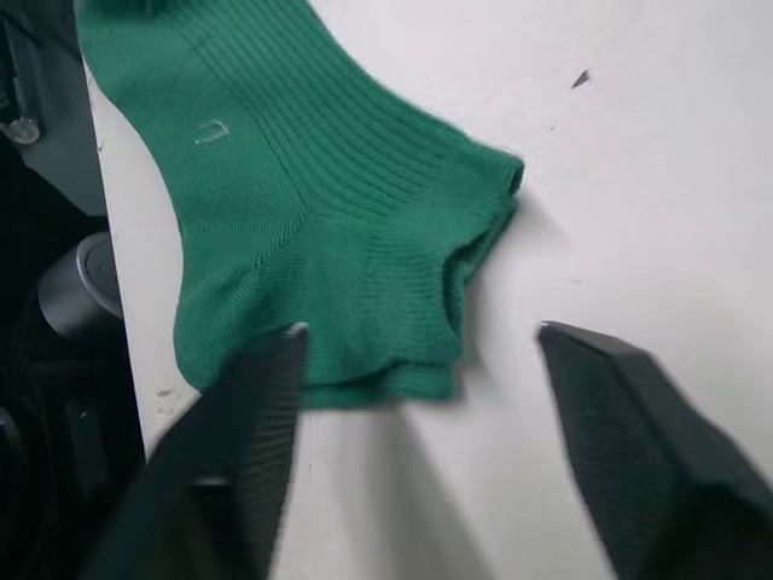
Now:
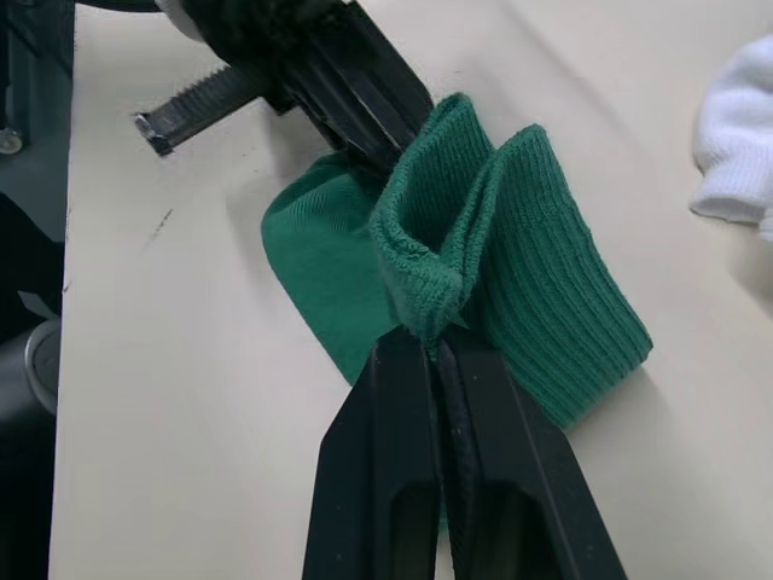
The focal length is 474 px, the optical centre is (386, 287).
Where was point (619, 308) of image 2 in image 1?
moved
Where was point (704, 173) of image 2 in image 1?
out of view
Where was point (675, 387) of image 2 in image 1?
[740, 104]
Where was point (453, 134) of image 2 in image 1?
out of view
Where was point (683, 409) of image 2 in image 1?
[750, 122]
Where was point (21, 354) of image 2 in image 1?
[77, 267]
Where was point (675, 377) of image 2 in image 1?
[739, 96]
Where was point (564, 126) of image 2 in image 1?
out of view
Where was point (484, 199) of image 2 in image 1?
moved
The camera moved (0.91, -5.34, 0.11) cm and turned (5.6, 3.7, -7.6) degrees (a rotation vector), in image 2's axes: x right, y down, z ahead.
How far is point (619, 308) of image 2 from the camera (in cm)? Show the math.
Match in image 1: it moved, so can't triangulate
Estimated depth ≈ 11.8 cm
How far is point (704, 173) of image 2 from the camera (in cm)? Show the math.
Match in image 1: out of view, so can't triangulate
Estimated depth ≈ 16.7 cm
